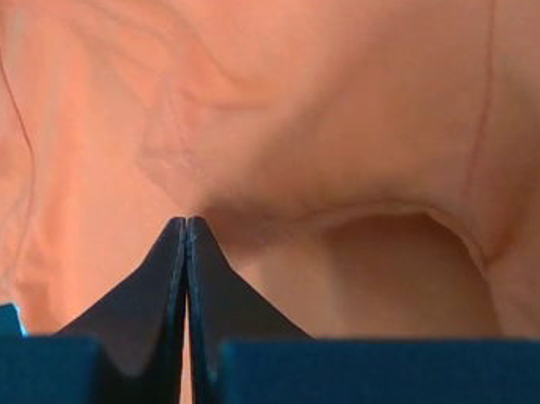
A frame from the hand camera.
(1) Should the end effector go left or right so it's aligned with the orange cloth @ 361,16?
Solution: Right.
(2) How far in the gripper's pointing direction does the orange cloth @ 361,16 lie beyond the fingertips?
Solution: 2.2 cm.
